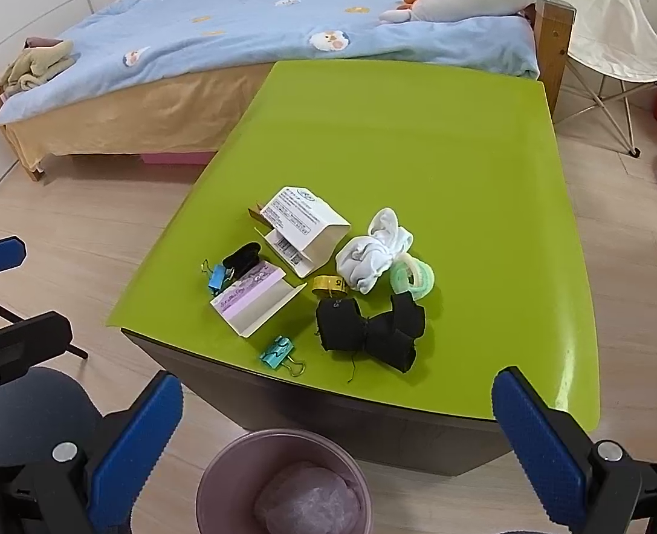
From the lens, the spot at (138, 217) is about 40 in away.
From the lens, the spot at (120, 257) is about 37 in away.
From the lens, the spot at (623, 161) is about 37 in away.
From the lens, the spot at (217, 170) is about 18 in away.
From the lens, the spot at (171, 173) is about 44 in away.
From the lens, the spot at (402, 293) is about 11 in away.
